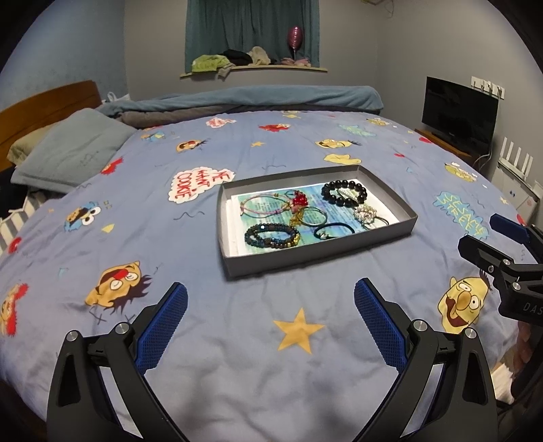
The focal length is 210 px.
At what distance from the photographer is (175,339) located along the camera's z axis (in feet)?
0.596

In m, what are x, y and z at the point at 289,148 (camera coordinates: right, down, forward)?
(0.053, -0.222, 0.587)

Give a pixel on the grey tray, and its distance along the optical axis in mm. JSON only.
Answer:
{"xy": [390, 212], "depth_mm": 332}

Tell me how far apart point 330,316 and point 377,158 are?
19.41 inches

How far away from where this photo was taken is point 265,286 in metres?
0.239

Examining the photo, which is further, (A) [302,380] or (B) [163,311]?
(A) [302,380]

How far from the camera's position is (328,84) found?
1.990 metres

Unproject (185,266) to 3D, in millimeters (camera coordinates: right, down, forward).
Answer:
(-119, 58, 267)

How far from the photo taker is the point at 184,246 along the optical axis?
0.297 meters

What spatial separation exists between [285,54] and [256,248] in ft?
9.791

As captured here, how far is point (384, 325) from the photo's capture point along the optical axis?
2.87 inches

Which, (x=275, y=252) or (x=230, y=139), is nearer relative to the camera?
(x=275, y=252)

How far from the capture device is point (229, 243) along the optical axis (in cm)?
29.8

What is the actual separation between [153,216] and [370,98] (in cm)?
136.2

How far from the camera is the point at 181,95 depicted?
1.061 metres

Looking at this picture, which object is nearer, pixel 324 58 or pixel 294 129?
pixel 294 129

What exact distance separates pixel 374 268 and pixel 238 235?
0.654 ft

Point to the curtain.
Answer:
(251, 30)

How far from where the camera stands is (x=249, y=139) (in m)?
0.673
